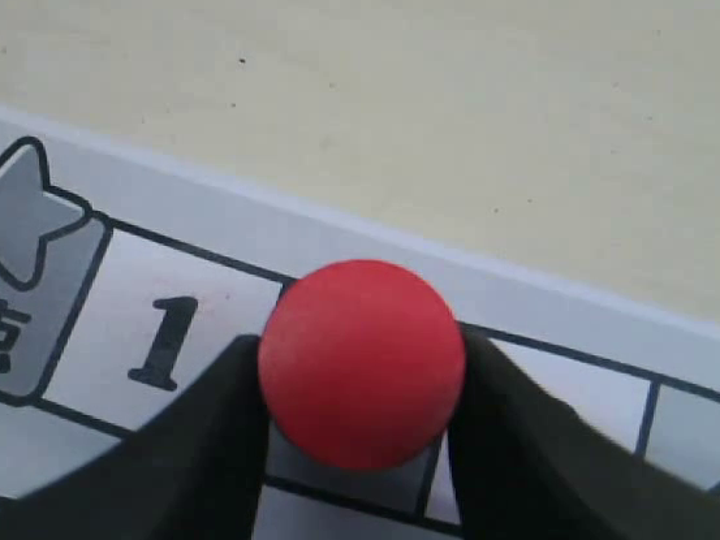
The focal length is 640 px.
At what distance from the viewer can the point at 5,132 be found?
0.165 m

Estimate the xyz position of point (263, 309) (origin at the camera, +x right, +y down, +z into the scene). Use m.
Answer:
(-0.024, 0.010, 0.159)

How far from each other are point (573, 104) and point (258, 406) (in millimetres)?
122

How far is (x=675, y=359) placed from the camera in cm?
16.2

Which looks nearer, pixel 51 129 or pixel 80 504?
pixel 80 504

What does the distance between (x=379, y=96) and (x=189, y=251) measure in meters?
0.066

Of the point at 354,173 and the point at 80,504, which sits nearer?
the point at 80,504

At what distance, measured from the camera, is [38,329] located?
6.13 inches

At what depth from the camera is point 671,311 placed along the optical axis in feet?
0.540

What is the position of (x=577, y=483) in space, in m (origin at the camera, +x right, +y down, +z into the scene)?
(0.023, 0.022, 0.071)

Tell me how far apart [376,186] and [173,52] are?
2.65 inches

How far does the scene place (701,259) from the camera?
16.8cm

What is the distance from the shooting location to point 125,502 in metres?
0.063

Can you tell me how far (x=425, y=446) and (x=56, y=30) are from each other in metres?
0.149

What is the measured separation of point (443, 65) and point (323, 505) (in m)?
0.118

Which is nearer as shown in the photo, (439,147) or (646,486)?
(646,486)

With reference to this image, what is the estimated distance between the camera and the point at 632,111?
0.579ft

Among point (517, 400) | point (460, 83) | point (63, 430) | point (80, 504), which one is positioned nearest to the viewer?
point (80, 504)

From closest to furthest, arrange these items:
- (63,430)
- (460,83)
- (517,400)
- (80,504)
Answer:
1. (80,504)
2. (517,400)
3. (63,430)
4. (460,83)

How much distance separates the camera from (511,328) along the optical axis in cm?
16.1

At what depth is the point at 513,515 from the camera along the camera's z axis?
84 millimetres

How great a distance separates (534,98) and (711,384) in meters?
0.084

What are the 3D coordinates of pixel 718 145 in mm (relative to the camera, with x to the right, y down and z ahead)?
(96, -34, 176)
